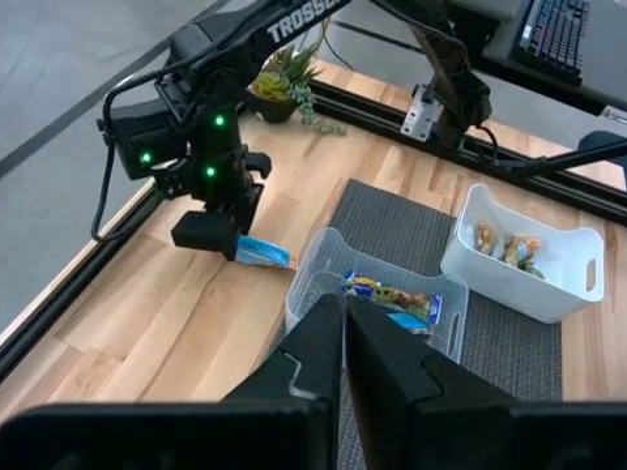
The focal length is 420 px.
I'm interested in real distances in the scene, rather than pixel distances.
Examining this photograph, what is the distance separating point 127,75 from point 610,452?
2.501 meters

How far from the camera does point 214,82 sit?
0.397 metres

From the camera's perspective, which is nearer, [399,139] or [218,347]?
[218,347]

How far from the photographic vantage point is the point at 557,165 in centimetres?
72.2

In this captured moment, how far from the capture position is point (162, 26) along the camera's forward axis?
2.498 metres

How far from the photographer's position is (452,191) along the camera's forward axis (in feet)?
2.402

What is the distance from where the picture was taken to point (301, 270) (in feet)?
1.701

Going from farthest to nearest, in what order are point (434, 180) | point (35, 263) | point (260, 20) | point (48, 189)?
point (48, 189)
point (35, 263)
point (434, 180)
point (260, 20)

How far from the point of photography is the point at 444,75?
25.04 inches

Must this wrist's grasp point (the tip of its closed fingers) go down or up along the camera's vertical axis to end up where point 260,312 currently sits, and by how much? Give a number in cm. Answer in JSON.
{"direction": "down", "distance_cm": 7.8}

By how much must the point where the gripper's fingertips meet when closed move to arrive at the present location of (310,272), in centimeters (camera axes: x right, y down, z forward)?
(-1.2, 3.0, 45.7)

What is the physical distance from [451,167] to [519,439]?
0.781 meters

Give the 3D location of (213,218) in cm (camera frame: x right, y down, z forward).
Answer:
(-11.1, -1.8, 46.9)

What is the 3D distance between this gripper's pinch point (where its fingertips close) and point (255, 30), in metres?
0.358

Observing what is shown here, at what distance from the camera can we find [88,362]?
0.462 meters

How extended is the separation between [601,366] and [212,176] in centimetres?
56.0

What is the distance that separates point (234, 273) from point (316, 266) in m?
0.111

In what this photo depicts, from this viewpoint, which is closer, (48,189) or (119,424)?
(119,424)

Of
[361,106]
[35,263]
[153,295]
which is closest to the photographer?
[153,295]

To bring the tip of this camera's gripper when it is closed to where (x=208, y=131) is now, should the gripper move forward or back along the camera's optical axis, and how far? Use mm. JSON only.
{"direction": "forward", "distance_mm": 330}

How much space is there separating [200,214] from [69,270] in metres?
0.188

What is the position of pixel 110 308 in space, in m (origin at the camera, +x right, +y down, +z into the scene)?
(-0.246, 0.089, 0.503)

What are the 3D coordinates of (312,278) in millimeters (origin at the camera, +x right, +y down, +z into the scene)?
(-1, 58, 565)

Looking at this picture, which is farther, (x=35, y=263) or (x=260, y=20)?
(x=35, y=263)

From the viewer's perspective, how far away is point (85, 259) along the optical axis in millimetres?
524

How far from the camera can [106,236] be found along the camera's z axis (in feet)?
1.797

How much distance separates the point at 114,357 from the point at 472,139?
68.7 centimetres
